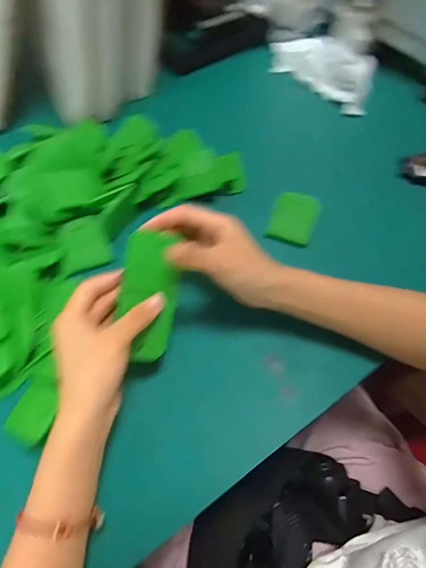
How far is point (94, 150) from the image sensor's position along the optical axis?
46.0cm

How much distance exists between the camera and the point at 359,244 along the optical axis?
66.7 centimetres

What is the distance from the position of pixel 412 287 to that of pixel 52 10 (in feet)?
2.152

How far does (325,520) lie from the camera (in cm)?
42.0

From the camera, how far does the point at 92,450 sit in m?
0.277

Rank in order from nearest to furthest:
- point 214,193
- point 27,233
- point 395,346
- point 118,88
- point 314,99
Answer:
point 395,346, point 27,233, point 214,193, point 118,88, point 314,99

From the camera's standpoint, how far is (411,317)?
339 millimetres

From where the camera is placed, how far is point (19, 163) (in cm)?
45.7

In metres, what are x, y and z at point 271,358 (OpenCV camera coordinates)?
(0.055, 0.070, 0.358)

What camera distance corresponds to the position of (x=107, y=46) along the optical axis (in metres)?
0.468

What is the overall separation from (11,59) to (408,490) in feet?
2.357

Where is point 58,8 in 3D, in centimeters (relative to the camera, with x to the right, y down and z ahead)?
(-17.9, -31.8, 44.1)

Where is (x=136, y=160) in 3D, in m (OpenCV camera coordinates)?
(-0.092, -0.148, 0.457)

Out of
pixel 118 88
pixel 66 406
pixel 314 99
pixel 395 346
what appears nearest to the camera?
pixel 66 406

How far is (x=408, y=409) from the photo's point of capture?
2.002ft

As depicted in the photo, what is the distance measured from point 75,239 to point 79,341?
0.526ft

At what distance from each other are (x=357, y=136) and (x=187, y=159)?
0.253m

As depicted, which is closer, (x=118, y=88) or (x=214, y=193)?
(x=214, y=193)

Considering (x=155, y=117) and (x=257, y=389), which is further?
(x=155, y=117)

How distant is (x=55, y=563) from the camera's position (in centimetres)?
26.1

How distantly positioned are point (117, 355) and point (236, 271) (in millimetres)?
119

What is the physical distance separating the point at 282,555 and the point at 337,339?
0.222 metres

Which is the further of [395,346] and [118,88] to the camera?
[118,88]
